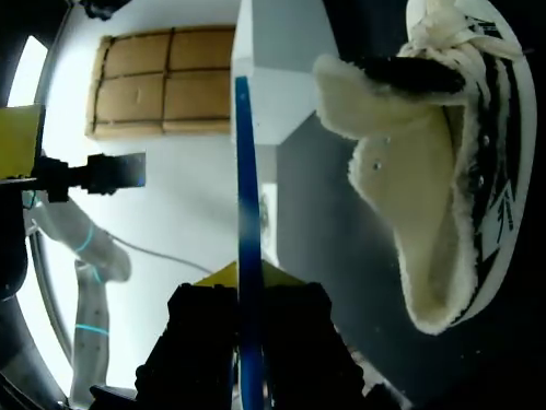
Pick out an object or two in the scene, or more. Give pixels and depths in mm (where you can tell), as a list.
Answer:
- fleece-lined shoe (446, 151): 130 mm
- insole (244, 196)

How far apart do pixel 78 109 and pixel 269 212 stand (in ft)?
5.323

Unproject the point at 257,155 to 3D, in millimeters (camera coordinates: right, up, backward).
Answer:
(-100, 325, -1509)

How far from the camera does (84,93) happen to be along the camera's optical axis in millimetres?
1168

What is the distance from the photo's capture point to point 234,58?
2.017 feet

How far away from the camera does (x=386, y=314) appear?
0.234 m

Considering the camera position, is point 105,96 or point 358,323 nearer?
point 358,323

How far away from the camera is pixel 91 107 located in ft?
3.604

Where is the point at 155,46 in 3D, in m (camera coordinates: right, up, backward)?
(-0.791, 1.081, -1.168)

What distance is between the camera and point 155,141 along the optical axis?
1.345 m

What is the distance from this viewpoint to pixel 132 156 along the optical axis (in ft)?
0.398

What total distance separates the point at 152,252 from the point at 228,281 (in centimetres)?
154.8

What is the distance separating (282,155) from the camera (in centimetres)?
64.0

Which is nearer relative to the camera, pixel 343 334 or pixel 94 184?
pixel 94 184

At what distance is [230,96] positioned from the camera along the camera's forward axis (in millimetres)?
1304

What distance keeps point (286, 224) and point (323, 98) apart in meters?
0.546

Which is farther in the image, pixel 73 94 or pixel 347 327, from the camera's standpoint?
pixel 73 94

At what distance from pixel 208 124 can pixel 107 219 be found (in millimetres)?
960
